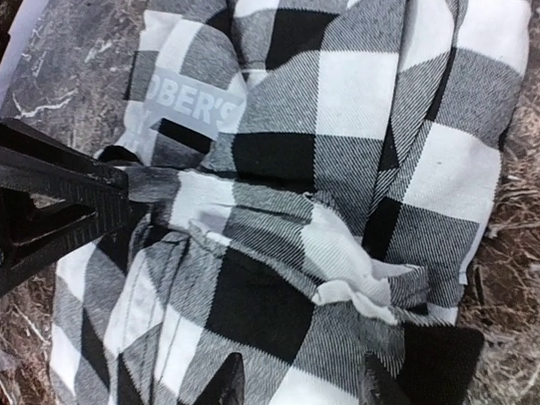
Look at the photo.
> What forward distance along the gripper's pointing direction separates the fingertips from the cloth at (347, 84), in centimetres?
Estimated 7.9 centimetres.
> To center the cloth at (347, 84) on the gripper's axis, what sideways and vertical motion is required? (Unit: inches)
The alignment correction needed for the cloth at (347, 84) in the tool frame is 0.7 inches right and 2.7 inches up.
